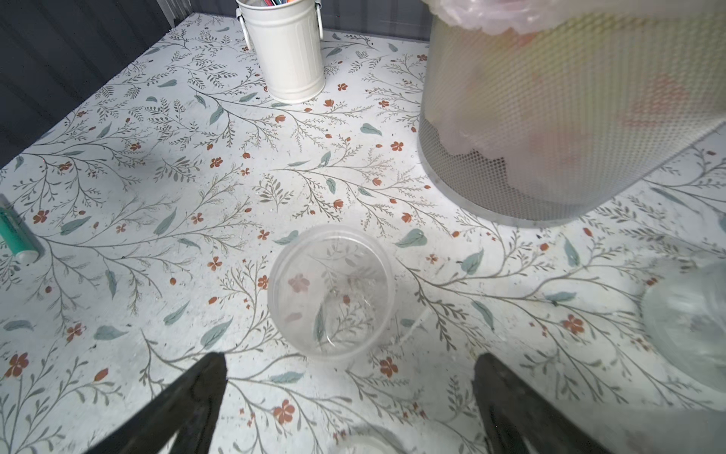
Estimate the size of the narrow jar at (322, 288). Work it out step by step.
True size: about 12.4 cm
Edge pixels: (271, 269), (392, 315)
Size in pixels = sqrt((392 - 271)^2 + (315 - 269)^2) = 129 px
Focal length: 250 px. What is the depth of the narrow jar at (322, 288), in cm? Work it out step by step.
Depth = focal length * true size / size in pixels = 250 * 12.4 / 129 = 24.0 cm
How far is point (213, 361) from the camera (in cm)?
8.9
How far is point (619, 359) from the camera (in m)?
0.20
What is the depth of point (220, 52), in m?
0.47
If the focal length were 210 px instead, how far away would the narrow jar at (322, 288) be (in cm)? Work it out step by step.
Depth = focal length * true size / size in pixels = 210 * 12.4 / 129 = 20.2 cm
